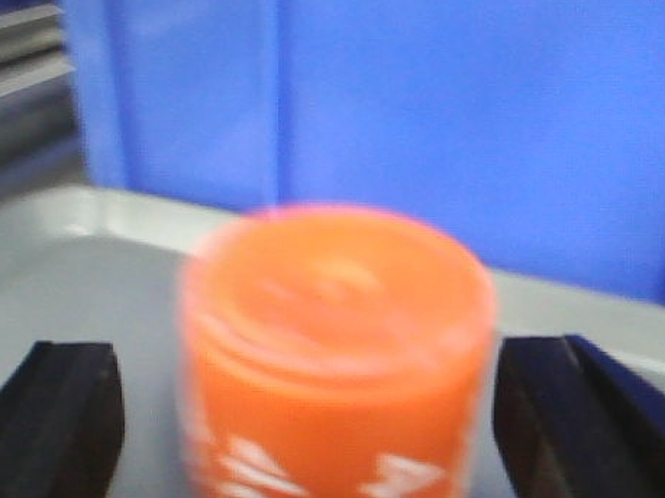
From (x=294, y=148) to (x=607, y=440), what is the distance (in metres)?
0.181

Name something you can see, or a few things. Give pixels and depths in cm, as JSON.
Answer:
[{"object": "orange capacitor", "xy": [335, 372], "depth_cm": 9.6}]

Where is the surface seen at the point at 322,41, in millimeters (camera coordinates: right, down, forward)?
(-3, -68, 230)

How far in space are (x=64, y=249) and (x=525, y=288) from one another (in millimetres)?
164

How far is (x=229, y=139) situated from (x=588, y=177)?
0.123m

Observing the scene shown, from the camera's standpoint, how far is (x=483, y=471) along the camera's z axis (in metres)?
0.183

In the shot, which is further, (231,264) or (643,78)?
(643,78)

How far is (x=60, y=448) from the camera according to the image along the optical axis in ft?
0.271

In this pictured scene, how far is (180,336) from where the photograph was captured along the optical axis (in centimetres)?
22.2

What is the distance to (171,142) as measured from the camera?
26.7 centimetres

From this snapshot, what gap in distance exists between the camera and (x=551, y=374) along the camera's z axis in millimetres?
99

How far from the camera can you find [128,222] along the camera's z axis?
0.901 feet

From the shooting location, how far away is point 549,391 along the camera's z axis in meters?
0.096

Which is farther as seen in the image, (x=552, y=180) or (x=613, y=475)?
(x=552, y=180)

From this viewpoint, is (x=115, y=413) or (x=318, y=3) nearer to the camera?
(x=115, y=413)

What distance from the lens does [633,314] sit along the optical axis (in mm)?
223

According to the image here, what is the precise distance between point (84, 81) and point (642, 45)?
191 millimetres

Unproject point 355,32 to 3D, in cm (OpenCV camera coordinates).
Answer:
(0.7, -6.9, 22.5)
